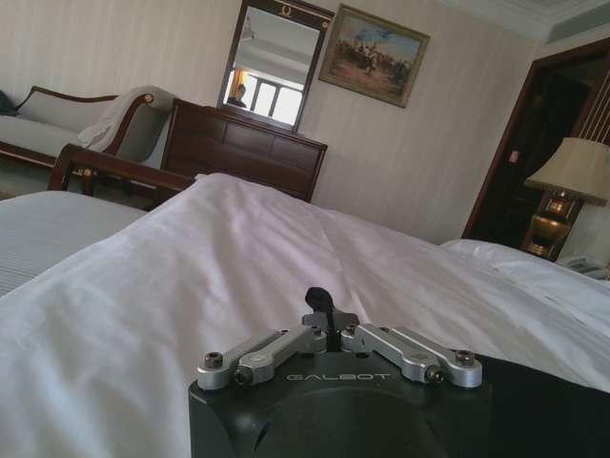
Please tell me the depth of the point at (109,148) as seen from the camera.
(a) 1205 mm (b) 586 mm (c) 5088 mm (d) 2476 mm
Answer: d
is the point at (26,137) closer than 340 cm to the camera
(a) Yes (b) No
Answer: a
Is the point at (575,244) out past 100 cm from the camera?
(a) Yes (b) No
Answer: a
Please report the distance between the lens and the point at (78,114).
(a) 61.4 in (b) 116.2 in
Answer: b
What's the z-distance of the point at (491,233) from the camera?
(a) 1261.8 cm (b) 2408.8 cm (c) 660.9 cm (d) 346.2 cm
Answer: d
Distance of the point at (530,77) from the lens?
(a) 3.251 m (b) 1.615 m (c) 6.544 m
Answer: a
